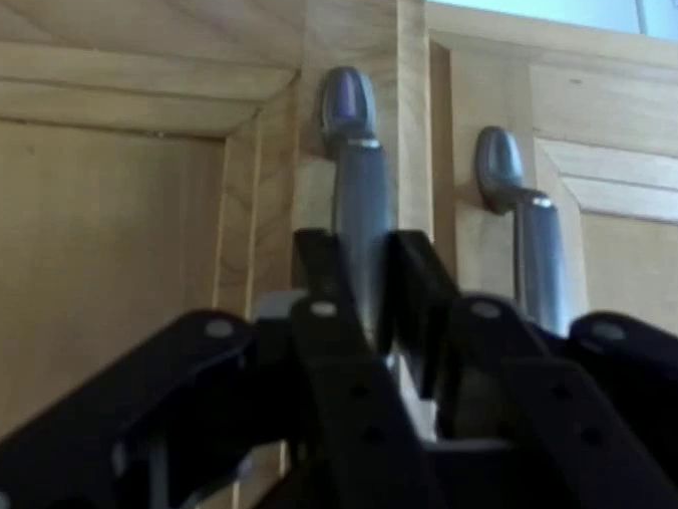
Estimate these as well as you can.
Q: Let me know the depth of the silver handle seen at (361, 184).
A: 0.178 metres
Q: what depth is pixel (175, 40) at
A: 0.198 metres
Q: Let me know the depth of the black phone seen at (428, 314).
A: not found
Q: What's the distance from my viewpoint to pixel (253, 206)?
A: 0.199 metres
